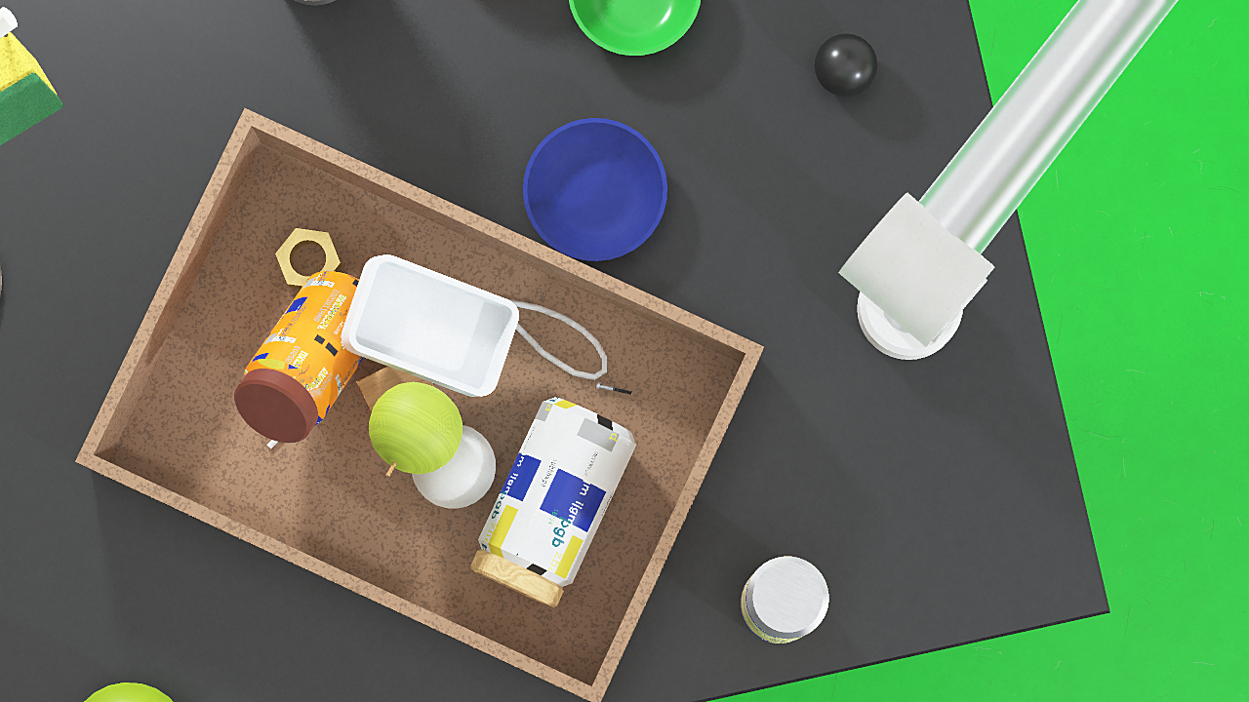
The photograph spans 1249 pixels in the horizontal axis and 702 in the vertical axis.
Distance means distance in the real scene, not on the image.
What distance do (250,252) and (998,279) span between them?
511 mm

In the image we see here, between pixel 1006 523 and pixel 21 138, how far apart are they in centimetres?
72.1

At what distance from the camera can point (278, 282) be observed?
2576 mm

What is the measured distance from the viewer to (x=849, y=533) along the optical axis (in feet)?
8.407

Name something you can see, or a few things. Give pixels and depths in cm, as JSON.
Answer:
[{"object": "tray", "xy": [429, 326], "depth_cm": 251.3}]

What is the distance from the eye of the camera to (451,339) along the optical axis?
2.517 metres

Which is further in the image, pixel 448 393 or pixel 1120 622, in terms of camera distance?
pixel 1120 622

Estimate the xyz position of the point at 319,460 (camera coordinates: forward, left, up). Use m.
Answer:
(2.564, 0.207, -0.074)

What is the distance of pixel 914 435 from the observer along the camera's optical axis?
2569mm

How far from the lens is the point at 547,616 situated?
255.4 centimetres

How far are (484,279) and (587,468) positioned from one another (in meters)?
0.165

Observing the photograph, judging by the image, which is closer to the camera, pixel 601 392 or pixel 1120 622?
pixel 601 392

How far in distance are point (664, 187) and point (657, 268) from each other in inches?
2.29

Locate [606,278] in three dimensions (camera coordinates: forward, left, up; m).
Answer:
(2.504, 0.012, 0.048)

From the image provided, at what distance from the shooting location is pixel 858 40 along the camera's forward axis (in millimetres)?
2561

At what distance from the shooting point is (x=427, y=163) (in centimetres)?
258.7

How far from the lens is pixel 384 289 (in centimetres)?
250.3
